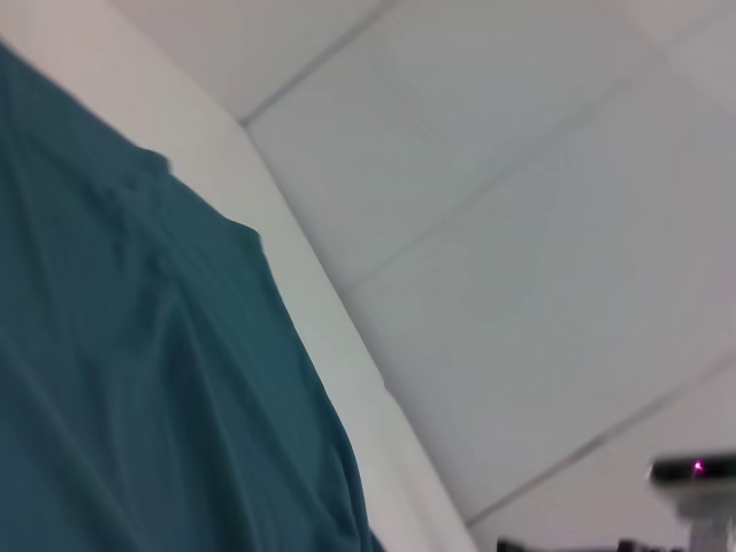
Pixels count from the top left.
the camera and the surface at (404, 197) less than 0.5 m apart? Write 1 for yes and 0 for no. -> 0
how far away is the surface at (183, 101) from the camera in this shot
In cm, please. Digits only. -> 96.2
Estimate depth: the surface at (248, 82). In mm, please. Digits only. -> 1169
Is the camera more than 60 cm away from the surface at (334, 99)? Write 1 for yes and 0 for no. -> 1
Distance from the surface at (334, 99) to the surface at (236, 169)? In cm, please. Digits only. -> 27.8
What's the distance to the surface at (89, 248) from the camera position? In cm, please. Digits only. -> 45.1
